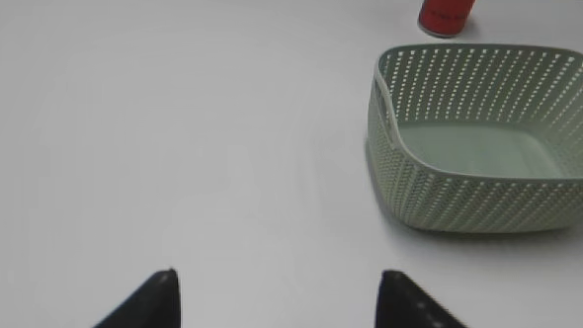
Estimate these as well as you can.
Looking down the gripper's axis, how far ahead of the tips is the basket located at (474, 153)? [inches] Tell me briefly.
13.5 inches ahead.
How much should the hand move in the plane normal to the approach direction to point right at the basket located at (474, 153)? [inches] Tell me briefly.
You'd move 7.5 inches right and 2.6 inches down.
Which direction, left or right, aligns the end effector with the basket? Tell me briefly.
It's right for the basket.
